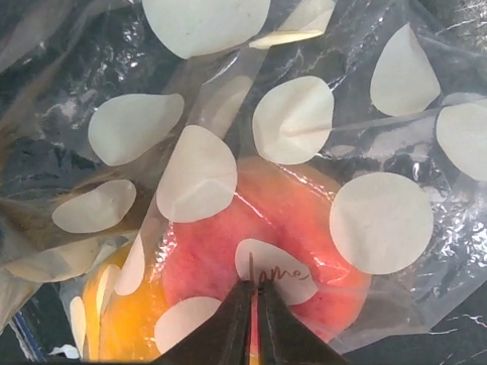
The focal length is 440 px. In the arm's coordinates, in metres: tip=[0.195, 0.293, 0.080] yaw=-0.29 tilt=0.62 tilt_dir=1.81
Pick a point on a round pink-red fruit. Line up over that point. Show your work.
Round pink-red fruit: pixel (284, 237)
Spot straight below the gripper: (299, 226)
Error right in the image ~ 0.012 m (measured in the arm's xy plane; from this camera angle, the point appears left of the landing spot)
Error up in the image ~ 0.021 m (measured in the arm's xy plane; from this camera angle, the point appears below the landing spot)
Image right, in the arm's axes = (cos(yaw), sin(yaw)) = (cos(-0.29), sin(-0.29)) = (0.958, -0.286)
Image up, in the arm's axes = (-sin(yaw), cos(yaw)) = (0.286, 0.958)
Move = error right * image right + error up * image up = 0.012 * (0.958, -0.286) + 0.021 * (0.286, 0.958) = (0.018, 0.017) m
Goal = tip + move = (0.195, 0.293) + (0.018, 0.017) = (0.213, 0.310) m
Distance to move = sqrt(0.018**2 + 0.017**2) = 0.025 m
Lined up before moving (within 0.02 m)? 0.025 >= 0.02, so no
